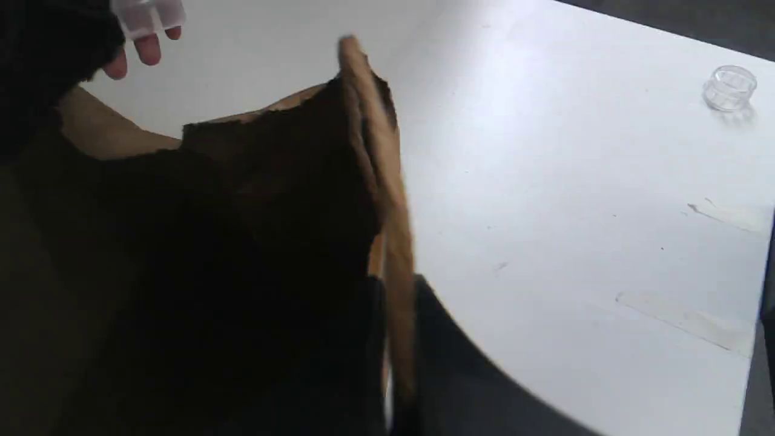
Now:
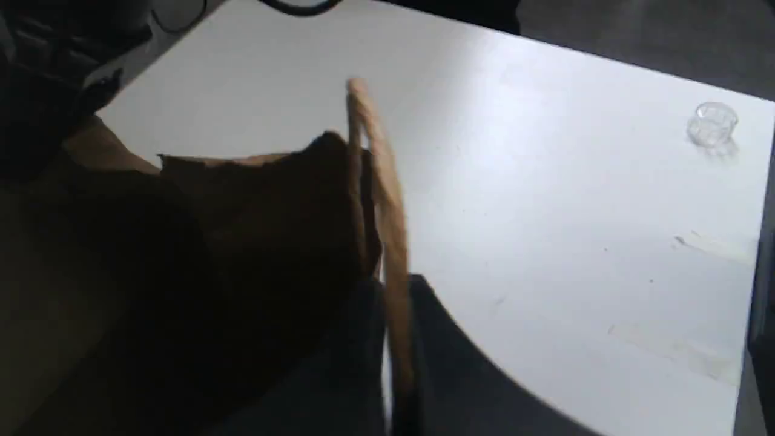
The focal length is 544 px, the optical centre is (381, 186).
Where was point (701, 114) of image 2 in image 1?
[718, 77]
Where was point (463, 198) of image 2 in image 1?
[465, 160]
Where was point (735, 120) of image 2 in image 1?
[753, 84]
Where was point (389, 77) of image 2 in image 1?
[389, 32]
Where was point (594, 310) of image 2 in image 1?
[601, 278]
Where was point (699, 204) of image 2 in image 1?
[713, 170]
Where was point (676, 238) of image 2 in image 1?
[688, 206]
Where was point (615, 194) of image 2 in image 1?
[625, 158]
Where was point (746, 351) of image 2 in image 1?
[759, 322]
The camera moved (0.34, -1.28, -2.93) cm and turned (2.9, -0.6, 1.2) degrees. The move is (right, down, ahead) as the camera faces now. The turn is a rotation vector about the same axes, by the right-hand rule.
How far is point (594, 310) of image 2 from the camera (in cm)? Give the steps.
Match in image 1: (601, 278)
Lens distortion: small
Without the rotation = (601, 278) rotated by (-2.9, 0.6, -1.2) degrees = (612, 302)
Shift in x = 612 - 594 = 18 px
Pixels from centre = 612 - 381 = 231 px
Depth = (focal length * move right - pixels from centre * move ahead) / shift = (544 * 0.34 - 231 * (-2.93)) / 18 = (184.96 - (-676.83)) / 18 = 861.79 / 18 = 47.9 cm
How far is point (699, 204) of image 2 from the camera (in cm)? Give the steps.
Match in image 1: (713, 170)
Lens distortion: small
Without the rotation = (713, 170) rotated by (-2.9, 0.6, -1.2) degrees = (721, 190)
Shift in x = 721 - 699 = 22 px
Pixels from centre = 721 - 381 = 340 px
Depth = (focal length * move right - pixels from centre * move ahead) / shift = (544 * 0.34 - 340 * (-2.93)) / 22 = (184.96 - (-996.2)) / 22 = 1181.16 / 22 = 53.7 cm
